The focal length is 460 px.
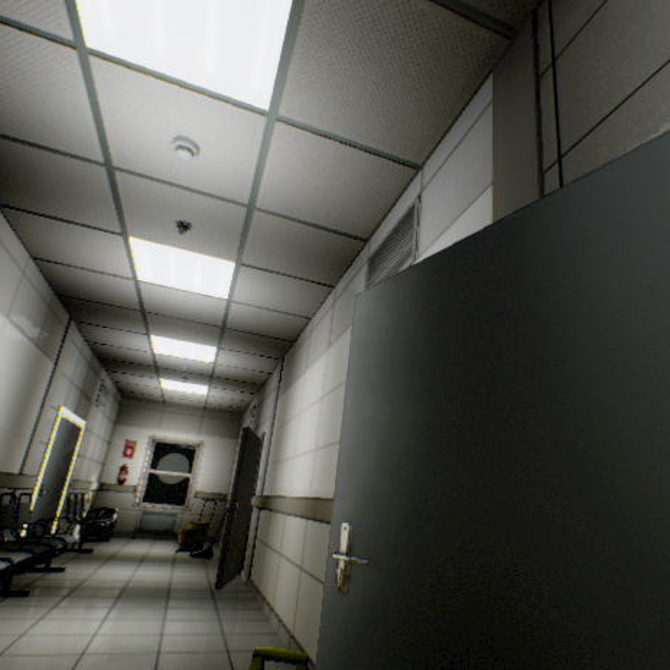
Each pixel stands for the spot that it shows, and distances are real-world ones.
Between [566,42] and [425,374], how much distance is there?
4.71 ft

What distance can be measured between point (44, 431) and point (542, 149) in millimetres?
7144

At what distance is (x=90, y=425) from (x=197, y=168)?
7622mm

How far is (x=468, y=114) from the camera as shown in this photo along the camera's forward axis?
253 cm

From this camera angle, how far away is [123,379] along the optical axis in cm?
1027

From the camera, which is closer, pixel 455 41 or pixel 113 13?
pixel 455 41

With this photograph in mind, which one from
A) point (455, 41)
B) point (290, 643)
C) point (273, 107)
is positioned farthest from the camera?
point (290, 643)

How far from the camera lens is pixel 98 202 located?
3975 millimetres

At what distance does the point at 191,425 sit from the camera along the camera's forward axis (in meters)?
12.6

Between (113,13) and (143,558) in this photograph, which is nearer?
(113,13)

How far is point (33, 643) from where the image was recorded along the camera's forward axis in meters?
3.58

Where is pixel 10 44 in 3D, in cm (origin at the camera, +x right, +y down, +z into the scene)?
(-169, -153, 265)

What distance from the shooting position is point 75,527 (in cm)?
997

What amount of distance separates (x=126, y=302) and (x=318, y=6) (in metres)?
4.70

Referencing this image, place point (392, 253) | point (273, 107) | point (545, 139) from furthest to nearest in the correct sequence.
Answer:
point (392, 253) > point (273, 107) > point (545, 139)

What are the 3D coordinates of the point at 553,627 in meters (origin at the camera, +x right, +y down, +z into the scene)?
(0.48, 0.64, 0.96)

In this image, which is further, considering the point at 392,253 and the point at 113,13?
the point at 392,253

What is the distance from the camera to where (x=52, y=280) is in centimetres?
564

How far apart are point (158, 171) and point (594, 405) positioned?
3356mm

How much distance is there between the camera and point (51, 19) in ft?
8.12

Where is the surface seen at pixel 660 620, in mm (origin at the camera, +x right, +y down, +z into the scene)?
(610, 534, 796)

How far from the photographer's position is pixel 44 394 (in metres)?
6.39

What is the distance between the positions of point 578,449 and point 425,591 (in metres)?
0.62
